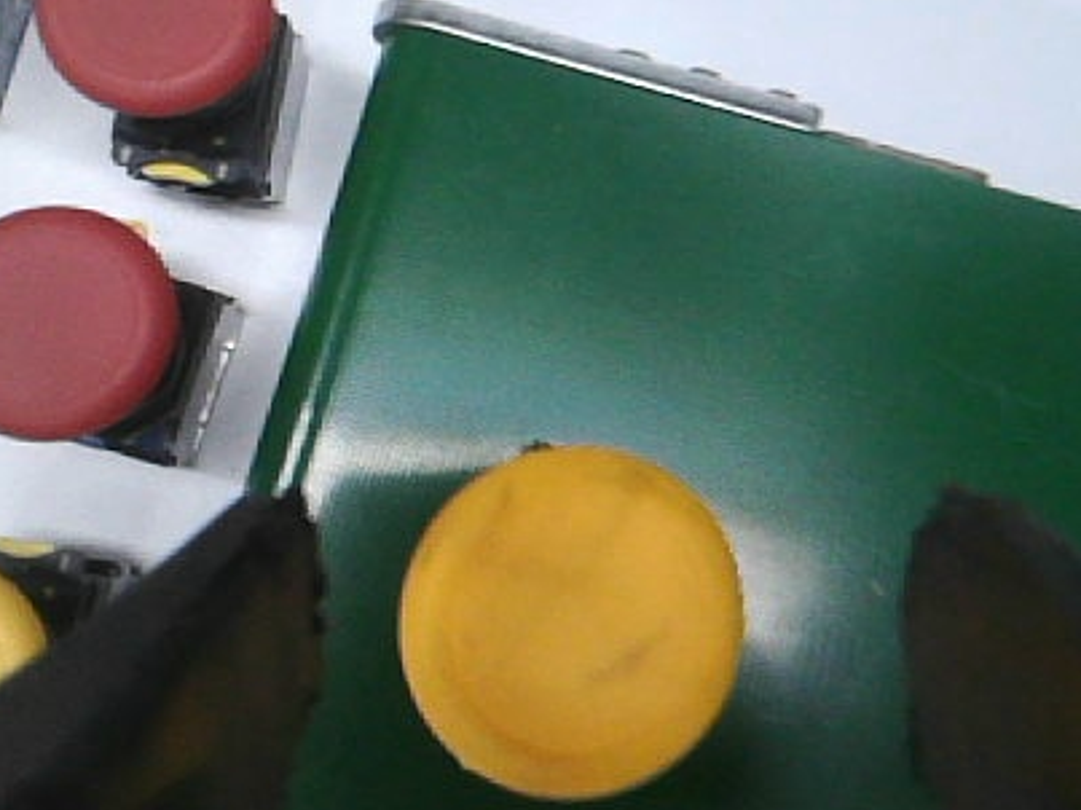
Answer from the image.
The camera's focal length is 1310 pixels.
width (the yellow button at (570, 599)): 1.6 inches
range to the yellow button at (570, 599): 5.9 inches
